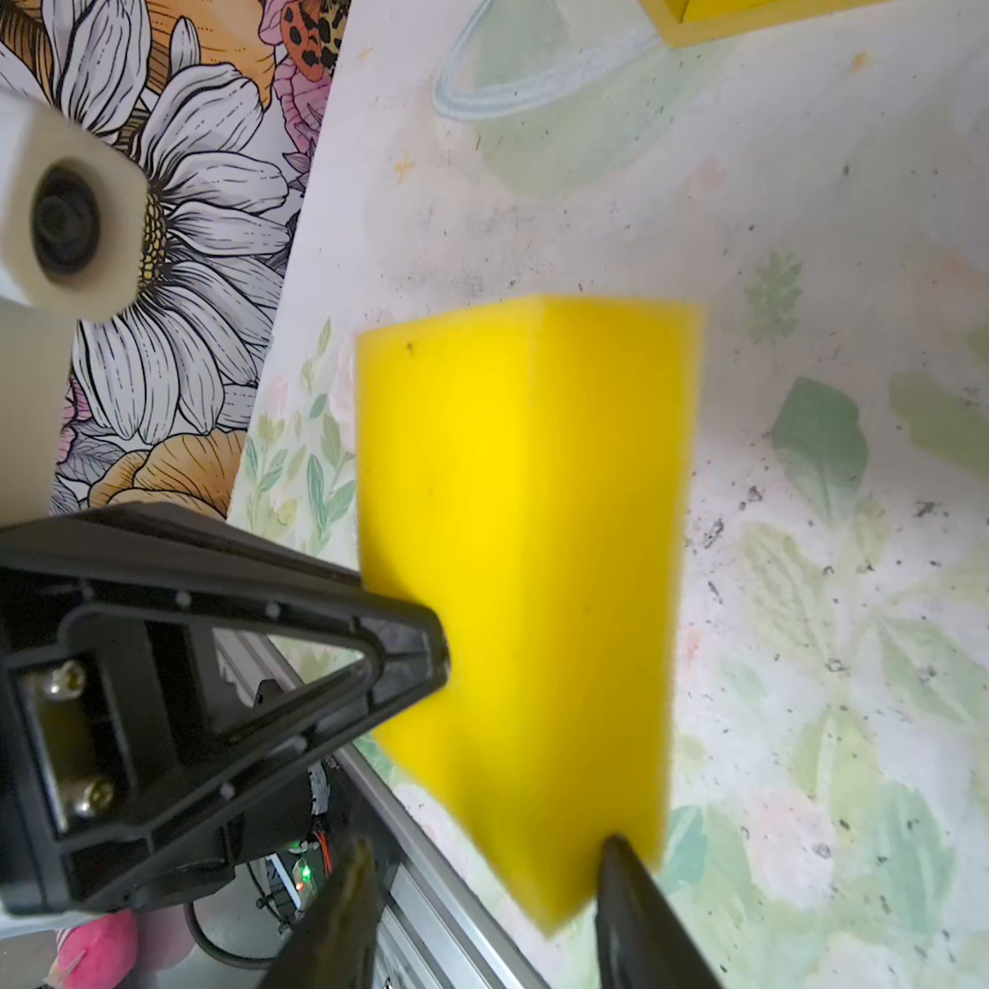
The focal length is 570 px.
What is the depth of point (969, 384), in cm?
18.7
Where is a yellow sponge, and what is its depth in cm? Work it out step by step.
Position in the image: (526, 408)
Opposite edges: (490, 863), (532, 297)
Size in pixels = sqrt((532 - 490)^2 + (863 - 297)^2) = 568 px
Physical size: about 8.6 cm
Distance from the camera = focal length * physical size / size in pixels = 570 * 8.6 / 568 = 8.6 cm
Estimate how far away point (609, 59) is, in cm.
29.7
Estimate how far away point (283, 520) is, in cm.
49.2
